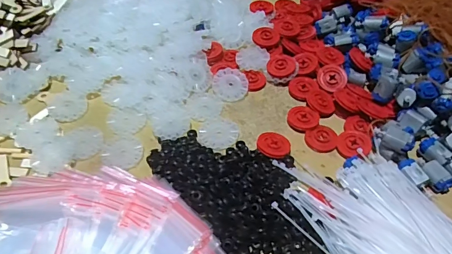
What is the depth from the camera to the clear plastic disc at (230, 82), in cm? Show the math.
Edges: (212, 84), (248, 84)
Actual size parallel to the image plane ~ 4.1 cm
Size in pixels = 248 - 212 = 36 px
Focal length ~ 370 px
Depth = focal length * actual size / size in pixels = 370 * 4.1 / 36 = 42.1 cm
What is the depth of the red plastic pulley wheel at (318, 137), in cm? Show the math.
Edges: (304, 139), (337, 139)
Actual size parallel to the image plane ~ 3.3 cm
Size in pixels = 337 - 304 = 33 px
Depth = focal length * actual size / size in pixels = 370 * 3.3 / 33 = 37.0 cm
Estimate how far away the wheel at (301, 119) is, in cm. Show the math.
Edges: (286, 118), (320, 118)
Actual size parallel to the image plane ~ 3.5 cm
Size in pixels = 320 - 286 = 34 px
Depth = focal length * actual size / size in pixels = 370 * 3.5 / 34 = 38.1 cm
